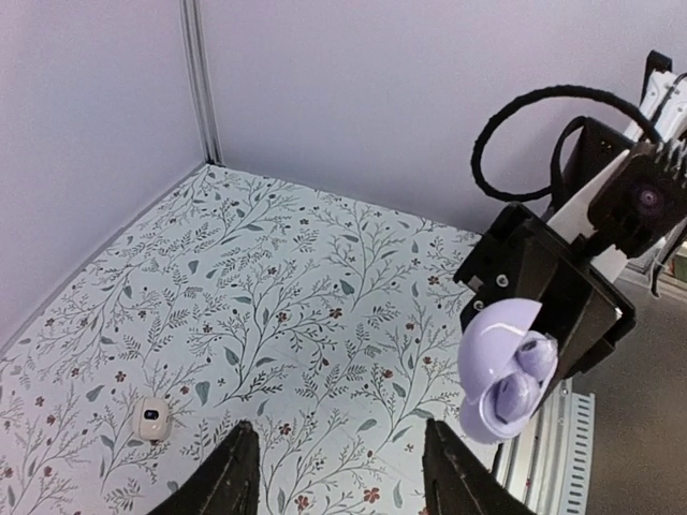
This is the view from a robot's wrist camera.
Q1. Which object, point x=645, y=224 or point x=94, y=454, has more distance to the camera? Return JSON.
A1. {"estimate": "point x=94, y=454"}

Q2. Which object, point x=534, y=388 or point x=142, y=55, has more distance to the camera? Return JSON.
A2. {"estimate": "point x=142, y=55"}

Q3. Which object, point x=320, y=17 or point x=204, y=215, has more distance to the camera? Return JSON.
A3. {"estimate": "point x=204, y=215"}

Q4. Now find how far point x=645, y=224 is from point x=534, y=388. In millimetres, please. Return JSON.
A4. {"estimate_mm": 89}

Q5. Tell me the distance between the camera and point x=442, y=185. In millimetres, please. Return JSON.
A5. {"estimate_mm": 664}

